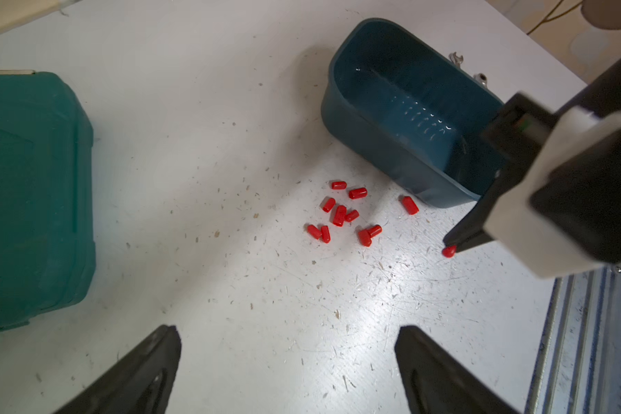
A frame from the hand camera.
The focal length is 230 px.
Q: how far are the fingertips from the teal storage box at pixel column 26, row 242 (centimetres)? That's about 19.5 centimetres.
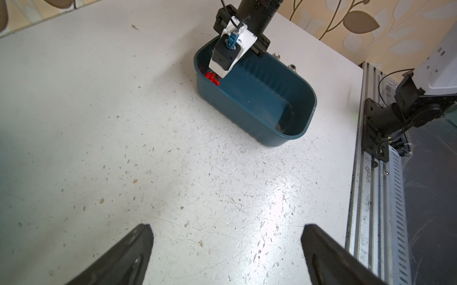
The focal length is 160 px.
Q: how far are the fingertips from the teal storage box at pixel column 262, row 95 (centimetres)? That's about 33.6 centimetres.
